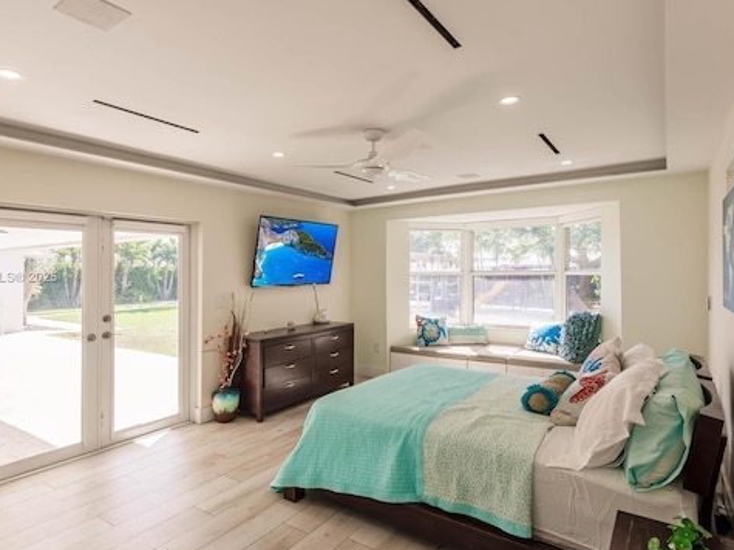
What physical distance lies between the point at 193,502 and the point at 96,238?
2.25 m

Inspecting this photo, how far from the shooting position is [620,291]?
4.40 m

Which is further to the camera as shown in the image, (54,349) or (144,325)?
(144,325)

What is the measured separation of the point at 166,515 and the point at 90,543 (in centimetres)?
41

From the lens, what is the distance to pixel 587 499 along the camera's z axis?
198 cm

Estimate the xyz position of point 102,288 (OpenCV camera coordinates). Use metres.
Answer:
(-2.22, 0.11, 3.70)

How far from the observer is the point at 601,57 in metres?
2.09

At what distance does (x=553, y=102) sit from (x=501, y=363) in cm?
321

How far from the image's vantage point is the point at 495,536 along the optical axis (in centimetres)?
217

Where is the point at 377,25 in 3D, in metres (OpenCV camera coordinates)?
(0.04, -0.99, 1.79)

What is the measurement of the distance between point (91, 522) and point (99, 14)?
2.68 m

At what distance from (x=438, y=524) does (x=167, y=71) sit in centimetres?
266

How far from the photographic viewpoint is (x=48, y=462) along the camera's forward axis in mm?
3340

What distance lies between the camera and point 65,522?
2578 millimetres

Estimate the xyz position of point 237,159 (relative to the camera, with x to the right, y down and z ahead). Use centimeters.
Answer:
(-112, -99, 383)

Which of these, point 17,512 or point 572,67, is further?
point 17,512

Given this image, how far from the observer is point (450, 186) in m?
5.02

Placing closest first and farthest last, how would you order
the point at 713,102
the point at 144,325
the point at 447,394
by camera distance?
the point at 713,102
the point at 447,394
the point at 144,325

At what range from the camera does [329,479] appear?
2.69 m

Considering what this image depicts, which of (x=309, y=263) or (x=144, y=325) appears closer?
(x=144, y=325)

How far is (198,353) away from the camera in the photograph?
4.34 meters

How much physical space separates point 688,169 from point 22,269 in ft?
17.8

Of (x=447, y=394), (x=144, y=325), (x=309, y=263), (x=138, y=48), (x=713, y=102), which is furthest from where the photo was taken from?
(x=309, y=263)
